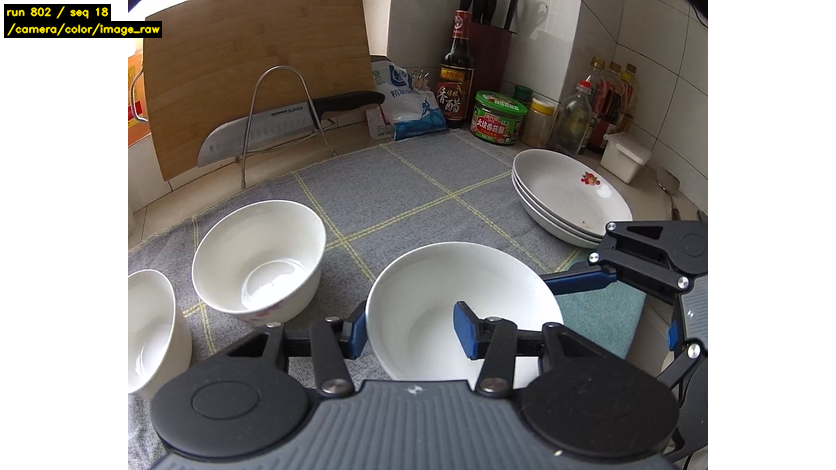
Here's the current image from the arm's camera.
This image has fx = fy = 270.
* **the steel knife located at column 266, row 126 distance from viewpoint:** 0.29 m.
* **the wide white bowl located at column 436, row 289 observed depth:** 0.17 m.
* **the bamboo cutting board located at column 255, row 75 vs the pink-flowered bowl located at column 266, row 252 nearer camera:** The pink-flowered bowl.
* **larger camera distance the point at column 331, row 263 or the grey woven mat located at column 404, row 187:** The grey woven mat located at column 404, row 187.
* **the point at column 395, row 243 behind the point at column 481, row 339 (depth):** 0.16 m.
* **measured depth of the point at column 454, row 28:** 0.37 m.
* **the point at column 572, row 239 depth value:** 0.26 m.
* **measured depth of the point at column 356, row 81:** 0.37 m.
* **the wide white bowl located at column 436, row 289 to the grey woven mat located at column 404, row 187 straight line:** 0.18 m.
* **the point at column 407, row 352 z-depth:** 0.15 m.
